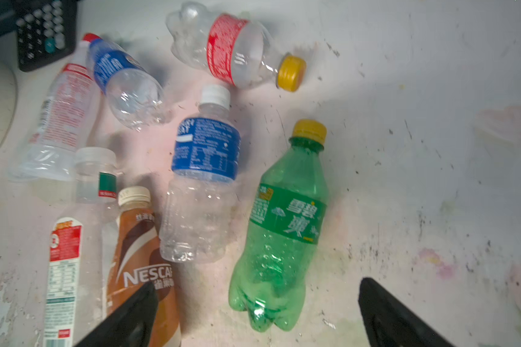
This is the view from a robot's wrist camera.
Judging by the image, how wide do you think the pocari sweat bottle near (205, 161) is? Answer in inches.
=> 2.3
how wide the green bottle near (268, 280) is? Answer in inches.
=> 2.2
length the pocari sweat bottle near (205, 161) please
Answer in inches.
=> 6.2
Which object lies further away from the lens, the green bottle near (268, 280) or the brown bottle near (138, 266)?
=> brown bottle
